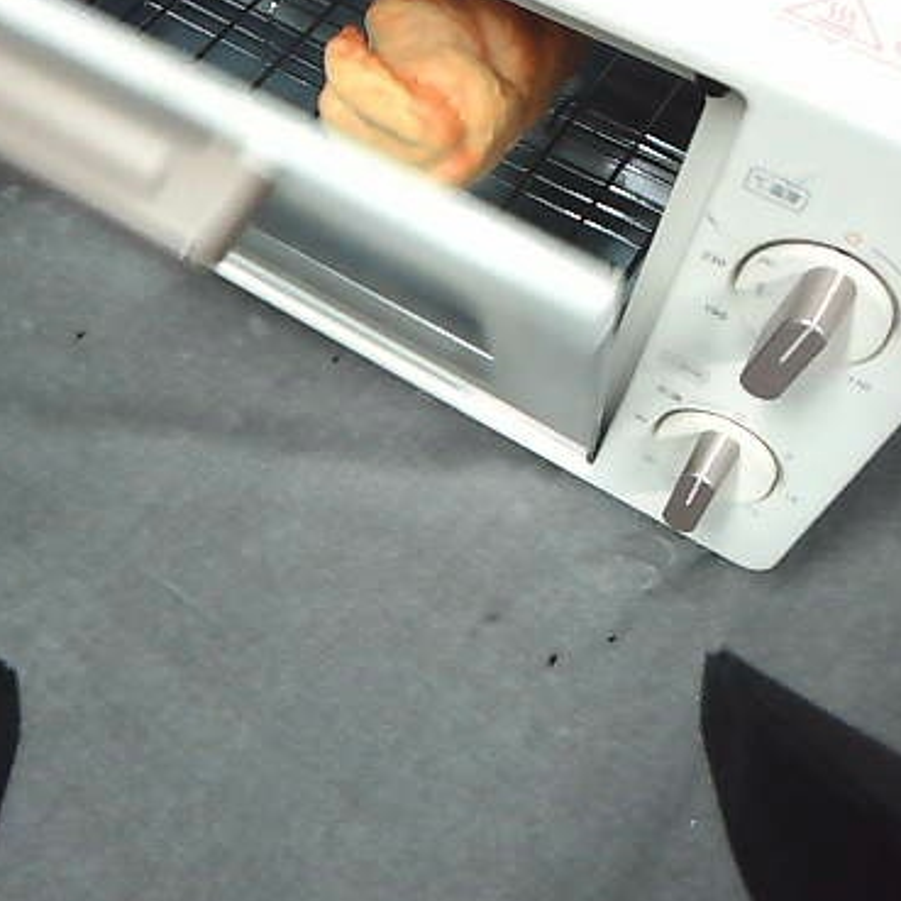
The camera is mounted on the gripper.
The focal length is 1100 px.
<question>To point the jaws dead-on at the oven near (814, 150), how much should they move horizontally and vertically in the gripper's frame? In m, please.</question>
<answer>0.089 m right / 0.045 m up</answer>
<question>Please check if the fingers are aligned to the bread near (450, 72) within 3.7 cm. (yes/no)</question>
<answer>no</answer>
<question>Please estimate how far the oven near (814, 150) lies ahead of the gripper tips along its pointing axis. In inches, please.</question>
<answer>4.7 in</answer>
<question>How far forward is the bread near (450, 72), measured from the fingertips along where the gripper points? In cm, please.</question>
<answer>21.5 cm</answer>
